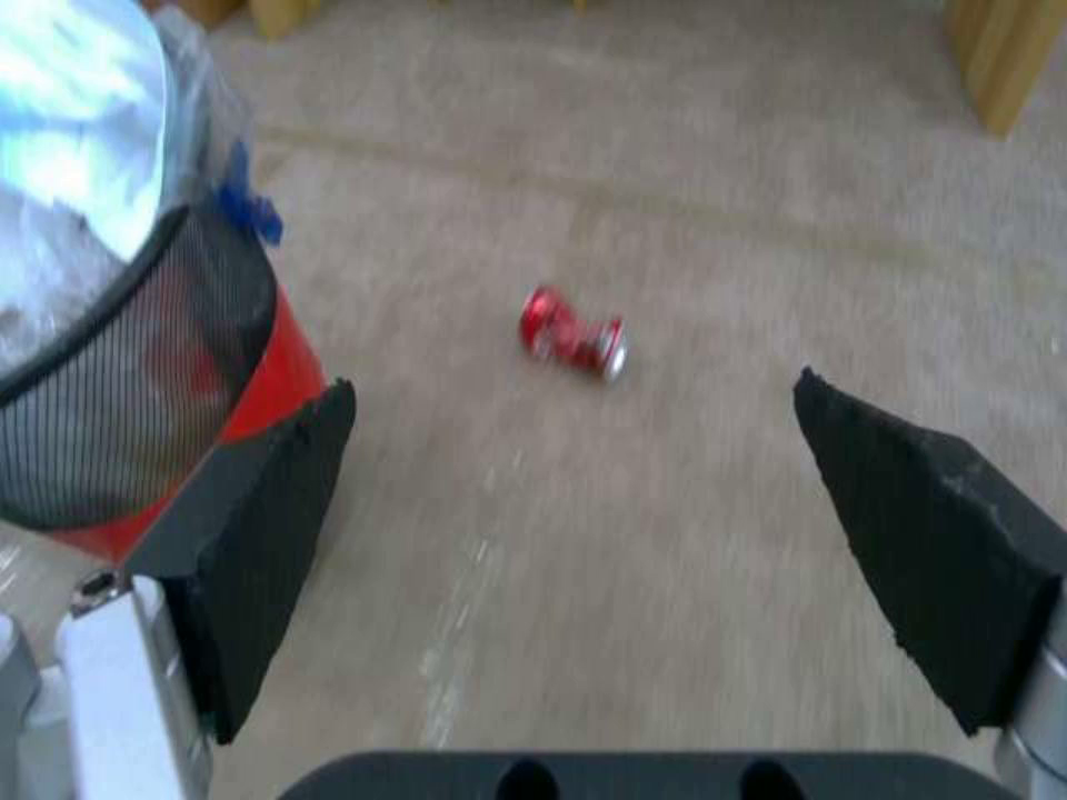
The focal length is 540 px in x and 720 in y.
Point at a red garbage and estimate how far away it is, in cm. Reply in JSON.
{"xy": [571, 332], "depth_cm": 59.3}
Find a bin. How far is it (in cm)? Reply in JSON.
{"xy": [146, 368], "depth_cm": 27.1}
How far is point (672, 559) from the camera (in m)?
0.497
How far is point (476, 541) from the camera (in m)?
0.517
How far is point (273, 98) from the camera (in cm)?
101.9
